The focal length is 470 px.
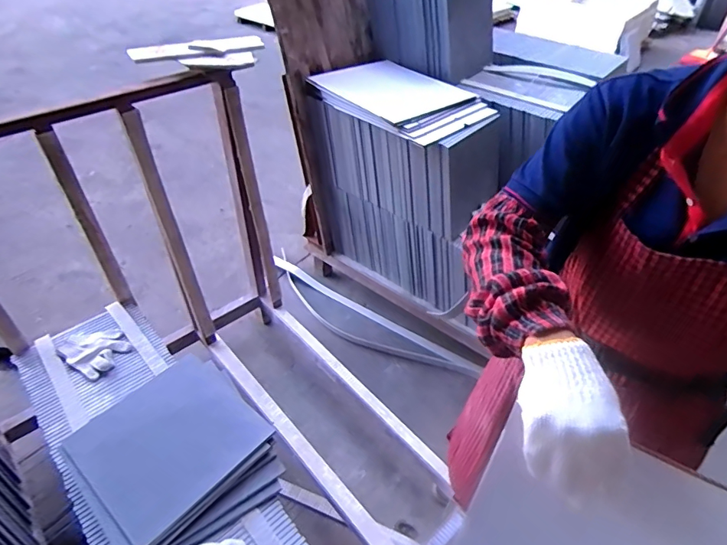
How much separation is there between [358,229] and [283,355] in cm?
55.9

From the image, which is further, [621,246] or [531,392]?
[621,246]

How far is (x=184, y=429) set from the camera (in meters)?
0.974

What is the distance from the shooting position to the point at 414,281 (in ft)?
5.569

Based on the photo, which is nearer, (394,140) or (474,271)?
(474,271)

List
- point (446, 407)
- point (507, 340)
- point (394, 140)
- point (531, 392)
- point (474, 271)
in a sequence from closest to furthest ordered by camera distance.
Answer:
1. point (531, 392)
2. point (507, 340)
3. point (474, 271)
4. point (394, 140)
5. point (446, 407)

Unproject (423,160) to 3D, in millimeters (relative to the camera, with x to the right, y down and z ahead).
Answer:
(181, -338, 1409)

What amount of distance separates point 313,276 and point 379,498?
101.1 cm

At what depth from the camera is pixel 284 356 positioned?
1.764 metres

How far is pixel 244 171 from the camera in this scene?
1419 millimetres

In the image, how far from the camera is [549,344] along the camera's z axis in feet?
1.457

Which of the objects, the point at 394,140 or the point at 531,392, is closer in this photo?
the point at 531,392

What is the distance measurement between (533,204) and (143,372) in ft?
3.367

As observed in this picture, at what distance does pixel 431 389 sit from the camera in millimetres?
1693

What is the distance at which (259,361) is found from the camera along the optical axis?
177.4 cm

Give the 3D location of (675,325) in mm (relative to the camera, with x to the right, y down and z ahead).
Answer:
(402, 69, 602)

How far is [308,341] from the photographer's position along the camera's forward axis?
1.606 metres

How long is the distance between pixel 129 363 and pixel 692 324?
1.190m

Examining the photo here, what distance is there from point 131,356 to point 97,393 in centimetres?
11.2

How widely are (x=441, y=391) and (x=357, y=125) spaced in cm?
97.1

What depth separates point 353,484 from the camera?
1.425 meters

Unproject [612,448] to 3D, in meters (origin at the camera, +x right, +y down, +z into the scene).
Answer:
(0.212, 0.150, 0.397)

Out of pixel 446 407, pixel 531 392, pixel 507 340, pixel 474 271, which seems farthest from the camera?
pixel 446 407
